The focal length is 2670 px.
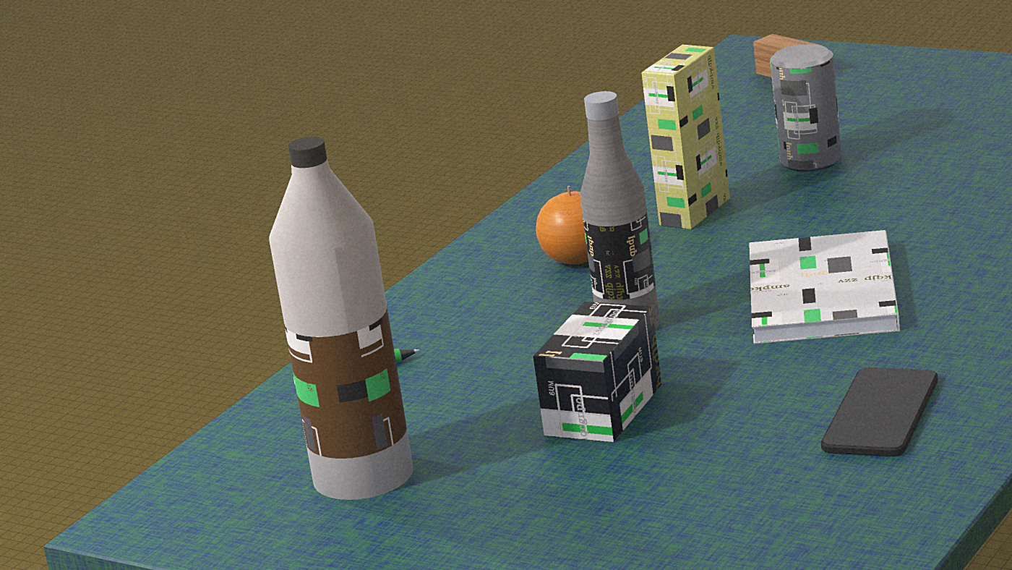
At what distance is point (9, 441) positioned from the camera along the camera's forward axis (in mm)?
4017

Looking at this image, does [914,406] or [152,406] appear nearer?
[914,406]

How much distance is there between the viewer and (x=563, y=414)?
233.3 centimetres

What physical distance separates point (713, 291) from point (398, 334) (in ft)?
1.008

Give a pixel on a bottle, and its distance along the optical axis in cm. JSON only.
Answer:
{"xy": [615, 213], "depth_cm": 246.2}

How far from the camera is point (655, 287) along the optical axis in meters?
2.518

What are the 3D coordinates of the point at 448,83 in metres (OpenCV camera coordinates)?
(-0.113, -0.395, 5.239)

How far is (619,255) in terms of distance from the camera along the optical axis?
247.9 cm

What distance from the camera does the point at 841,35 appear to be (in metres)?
5.195

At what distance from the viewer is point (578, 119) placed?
4.958 metres

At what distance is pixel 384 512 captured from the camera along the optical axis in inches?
89.02

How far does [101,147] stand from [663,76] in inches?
104.97

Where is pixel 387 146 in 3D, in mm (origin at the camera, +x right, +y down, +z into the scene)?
(-221, -257, 4962)

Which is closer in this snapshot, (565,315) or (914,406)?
(914,406)

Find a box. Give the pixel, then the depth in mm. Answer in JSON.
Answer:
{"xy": [598, 371], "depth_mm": 2298}

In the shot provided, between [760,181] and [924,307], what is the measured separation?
379 mm

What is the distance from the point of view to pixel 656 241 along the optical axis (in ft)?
8.901

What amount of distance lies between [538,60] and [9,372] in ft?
4.830
